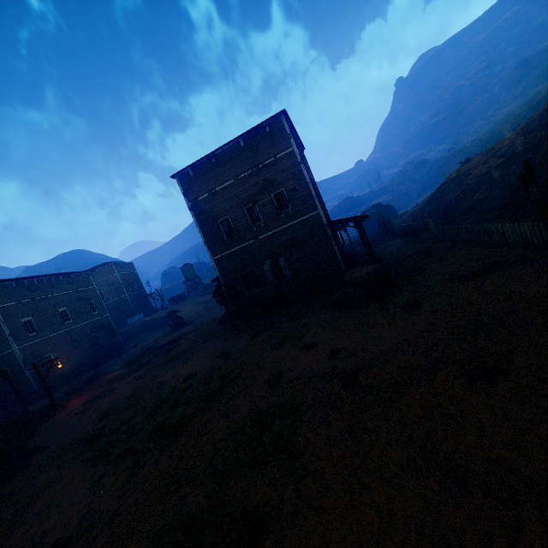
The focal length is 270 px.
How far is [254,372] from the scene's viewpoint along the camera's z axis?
9.89 m

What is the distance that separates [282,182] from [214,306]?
28.7m

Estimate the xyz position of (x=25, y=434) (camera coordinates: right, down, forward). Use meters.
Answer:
(-13.52, 8.73, 14.90)

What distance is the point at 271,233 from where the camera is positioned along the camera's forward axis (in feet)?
57.3

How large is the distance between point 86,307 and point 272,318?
2810 cm

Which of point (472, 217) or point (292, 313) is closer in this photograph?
point (292, 313)

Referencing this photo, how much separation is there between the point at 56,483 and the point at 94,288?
106 ft

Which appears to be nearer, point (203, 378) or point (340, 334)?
point (340, 334)

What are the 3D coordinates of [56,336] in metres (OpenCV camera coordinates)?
(-22.27, 6.43, 28.00)

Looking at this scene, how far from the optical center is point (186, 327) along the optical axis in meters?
30.6

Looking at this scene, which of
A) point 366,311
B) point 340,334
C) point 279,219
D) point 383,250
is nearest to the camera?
point 340,334

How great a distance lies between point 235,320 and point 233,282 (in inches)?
176

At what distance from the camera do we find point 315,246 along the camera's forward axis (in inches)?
666

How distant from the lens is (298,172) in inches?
647

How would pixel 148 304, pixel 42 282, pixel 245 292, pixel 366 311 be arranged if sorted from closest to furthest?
pixel 366 311
pixel 245 292
pixel 42 282
pixel 148 304

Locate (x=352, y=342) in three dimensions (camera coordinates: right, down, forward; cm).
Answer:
(252, 221, 880)

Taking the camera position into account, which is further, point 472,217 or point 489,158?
point 489,158

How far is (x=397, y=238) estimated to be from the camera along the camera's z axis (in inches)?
1097

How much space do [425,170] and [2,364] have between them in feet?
306

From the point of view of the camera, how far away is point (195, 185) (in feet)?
59.6

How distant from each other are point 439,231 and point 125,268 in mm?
51120

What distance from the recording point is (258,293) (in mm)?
18375

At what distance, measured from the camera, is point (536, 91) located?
6762 cm
